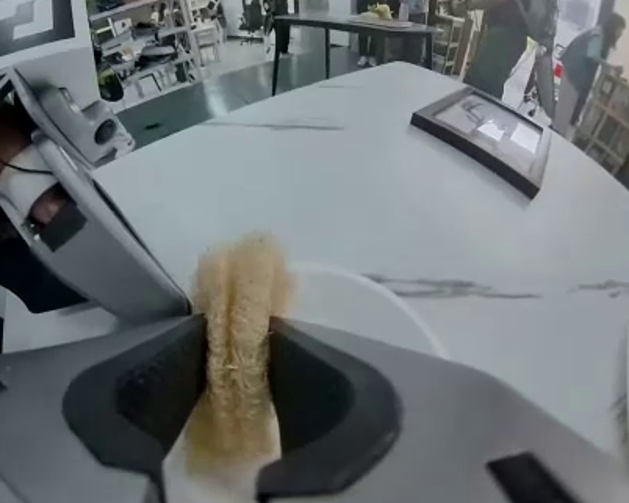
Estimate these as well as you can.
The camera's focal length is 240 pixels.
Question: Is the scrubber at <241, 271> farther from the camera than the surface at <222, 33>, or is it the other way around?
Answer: the surface at <222, 33>

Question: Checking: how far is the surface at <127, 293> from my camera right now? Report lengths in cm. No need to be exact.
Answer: 8 cm

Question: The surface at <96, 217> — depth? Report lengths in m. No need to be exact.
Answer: 0.06 m

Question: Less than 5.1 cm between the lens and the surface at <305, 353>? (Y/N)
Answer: N

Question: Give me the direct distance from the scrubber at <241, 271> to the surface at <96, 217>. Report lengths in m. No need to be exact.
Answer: 0.07 m

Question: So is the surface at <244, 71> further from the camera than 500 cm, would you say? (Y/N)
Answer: N

